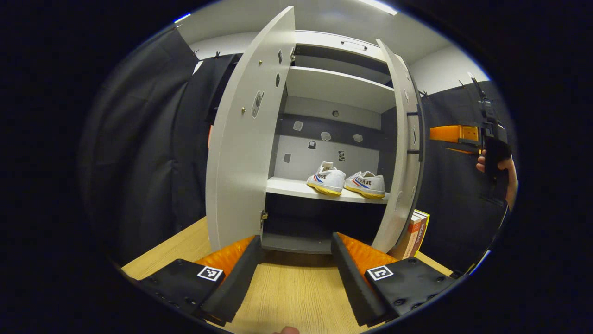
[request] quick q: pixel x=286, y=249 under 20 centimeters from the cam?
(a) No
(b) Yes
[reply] a
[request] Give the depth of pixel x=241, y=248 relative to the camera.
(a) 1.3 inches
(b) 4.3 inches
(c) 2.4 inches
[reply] b
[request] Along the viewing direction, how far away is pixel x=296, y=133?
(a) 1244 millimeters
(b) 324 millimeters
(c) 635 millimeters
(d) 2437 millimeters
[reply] c
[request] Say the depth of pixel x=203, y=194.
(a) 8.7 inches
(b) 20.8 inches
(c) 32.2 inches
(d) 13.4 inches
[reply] c
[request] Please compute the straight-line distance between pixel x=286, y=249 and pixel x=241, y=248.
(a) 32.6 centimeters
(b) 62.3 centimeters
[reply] a
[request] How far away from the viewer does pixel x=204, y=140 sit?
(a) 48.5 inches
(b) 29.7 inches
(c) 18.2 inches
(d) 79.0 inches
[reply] b
